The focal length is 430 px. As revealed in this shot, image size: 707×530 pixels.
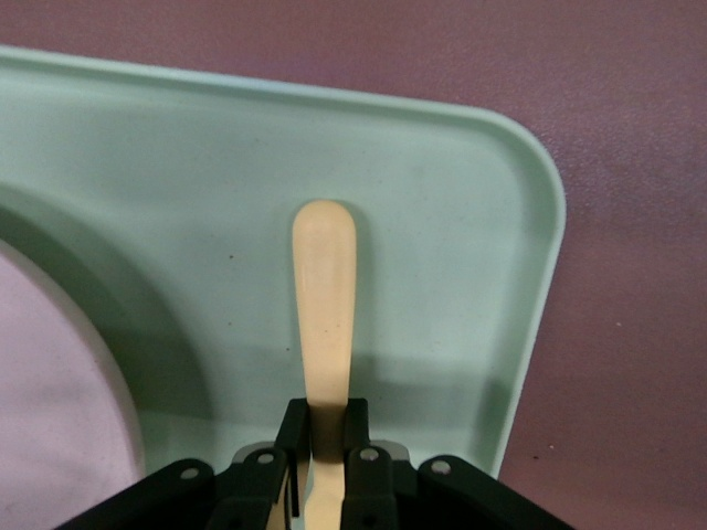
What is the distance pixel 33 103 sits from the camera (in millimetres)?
143

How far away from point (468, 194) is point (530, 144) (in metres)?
0.02

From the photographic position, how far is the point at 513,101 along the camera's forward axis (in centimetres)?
13.4

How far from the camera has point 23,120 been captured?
0.14 m

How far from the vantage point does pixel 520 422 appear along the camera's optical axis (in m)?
0.16

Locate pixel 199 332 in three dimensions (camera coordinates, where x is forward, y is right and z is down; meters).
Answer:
(0.161, -0.059, 0.025)

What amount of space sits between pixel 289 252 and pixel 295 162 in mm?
31

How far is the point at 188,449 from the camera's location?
174 millimetres

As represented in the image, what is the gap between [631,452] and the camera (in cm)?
16.2

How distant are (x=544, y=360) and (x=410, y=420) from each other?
0.05 m

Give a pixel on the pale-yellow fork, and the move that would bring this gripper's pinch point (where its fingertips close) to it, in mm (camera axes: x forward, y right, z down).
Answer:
(324, 297), offset (-28, 1, -50)

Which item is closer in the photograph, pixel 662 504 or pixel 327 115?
pixel 327 115

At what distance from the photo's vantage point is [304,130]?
5.49 inches

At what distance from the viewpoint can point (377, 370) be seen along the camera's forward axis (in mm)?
159

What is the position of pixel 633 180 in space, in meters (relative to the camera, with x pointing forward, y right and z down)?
(0.137, 0.090, -0.028)

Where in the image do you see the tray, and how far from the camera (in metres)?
(443,221), 0.143 metres

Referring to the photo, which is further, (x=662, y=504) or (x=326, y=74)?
(x=662, y=504)
